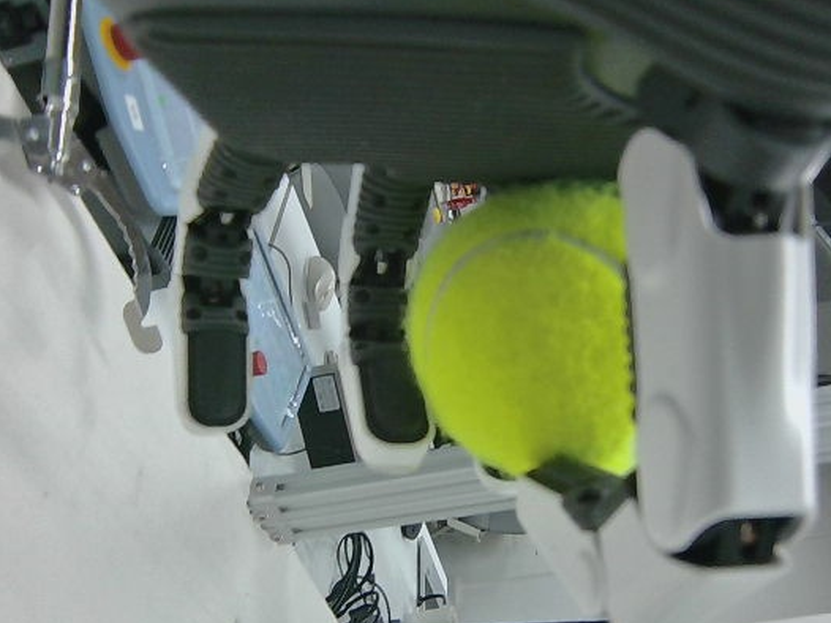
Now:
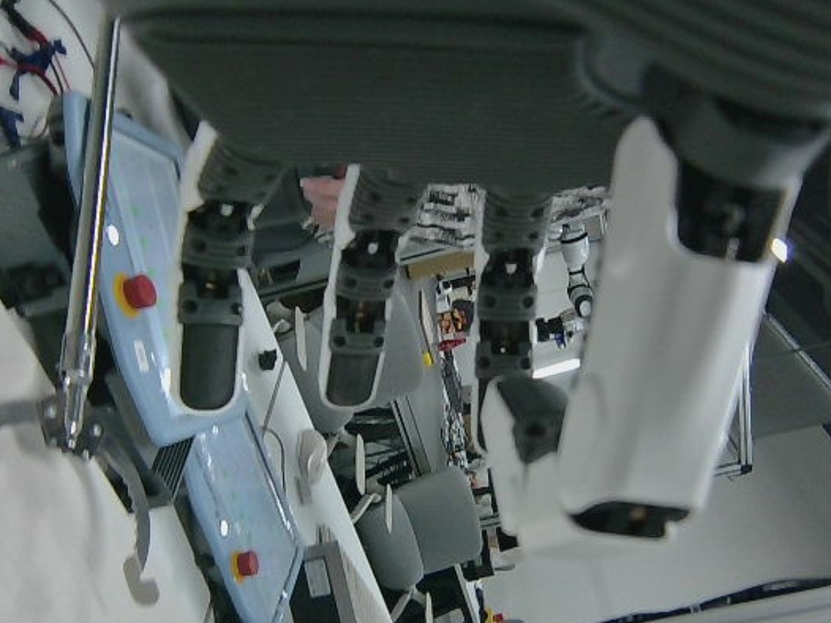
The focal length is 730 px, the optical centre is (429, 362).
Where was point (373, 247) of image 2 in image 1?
moved
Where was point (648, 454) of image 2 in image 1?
moved
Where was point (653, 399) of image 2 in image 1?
moved
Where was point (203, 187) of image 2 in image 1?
on the gripper
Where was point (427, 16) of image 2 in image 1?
on the gripper
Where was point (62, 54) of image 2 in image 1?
out of view
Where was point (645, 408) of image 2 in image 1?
moved
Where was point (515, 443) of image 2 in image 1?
on the gripper
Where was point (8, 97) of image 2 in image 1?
out of view
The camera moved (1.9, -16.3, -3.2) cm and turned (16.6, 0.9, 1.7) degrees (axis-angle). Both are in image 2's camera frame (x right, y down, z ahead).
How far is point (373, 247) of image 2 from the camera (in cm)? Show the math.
In image 1: it moved, so can't triangulate
Depth: about 20.1 cm
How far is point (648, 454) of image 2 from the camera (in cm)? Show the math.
In image 1: it moved, so can't triangulate
Depth: about 8.8 cm
